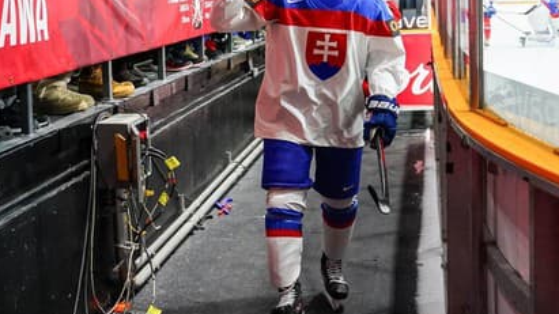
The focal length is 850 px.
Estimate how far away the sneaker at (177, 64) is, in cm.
559.2
